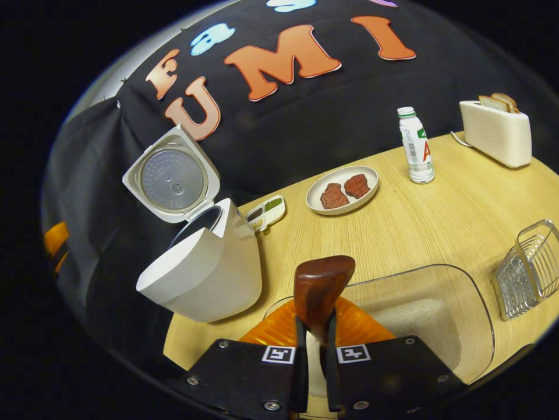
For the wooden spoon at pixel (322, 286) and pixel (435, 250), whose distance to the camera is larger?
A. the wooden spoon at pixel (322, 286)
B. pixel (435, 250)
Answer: B
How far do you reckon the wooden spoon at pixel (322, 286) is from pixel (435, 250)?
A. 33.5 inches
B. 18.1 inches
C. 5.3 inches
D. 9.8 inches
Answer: D
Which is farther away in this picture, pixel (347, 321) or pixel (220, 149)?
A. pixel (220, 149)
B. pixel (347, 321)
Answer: A
